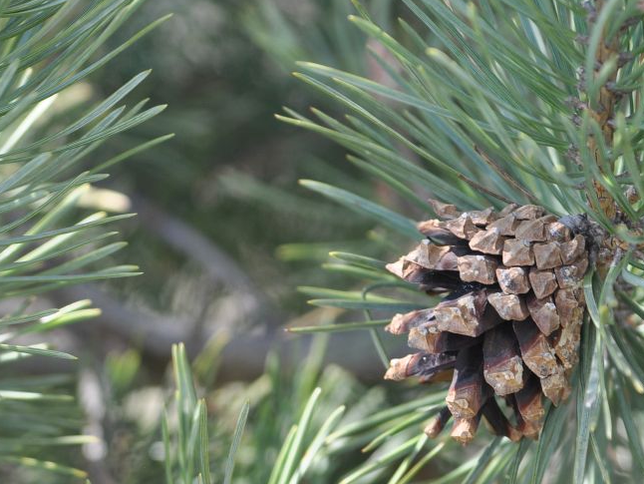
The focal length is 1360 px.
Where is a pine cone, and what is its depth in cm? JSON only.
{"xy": [493, 316], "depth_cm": 25.9}
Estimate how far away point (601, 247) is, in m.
0.270
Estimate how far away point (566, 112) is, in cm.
25.9
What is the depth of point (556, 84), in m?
0.256
